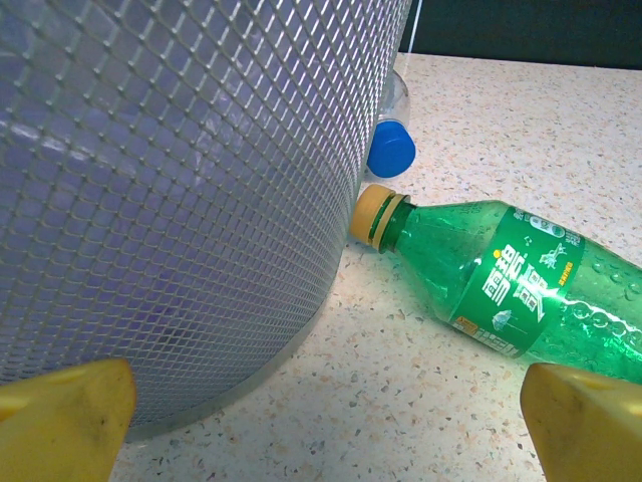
Q: Does the end effector need a leftward or rightward shift to align with the bottle at (x=516, y=280)? Answer in a sentence.
A: To bring the tool in line with the bottle at (x=516, y=280), nudge it right.
Q: Tell me the along-axis distance from the gripper's tips to the bottle at (x=516, y=280). Answer in a sentence.
A: Counting only the direction the gripper points, the bottle at (x=516, y=280) is ahead of the jaw tips by 2.4in.
